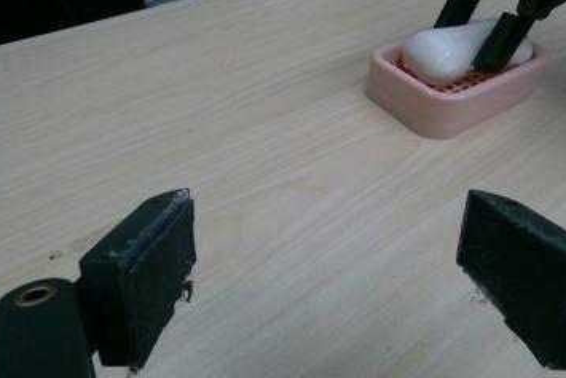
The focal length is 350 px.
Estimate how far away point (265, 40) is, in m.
0.347
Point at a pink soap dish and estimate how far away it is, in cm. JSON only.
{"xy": [439, 110], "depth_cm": 23.2}
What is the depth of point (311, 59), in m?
0.321
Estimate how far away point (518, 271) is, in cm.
7.7
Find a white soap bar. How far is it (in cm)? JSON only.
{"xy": [440, 50], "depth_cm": 23.8}
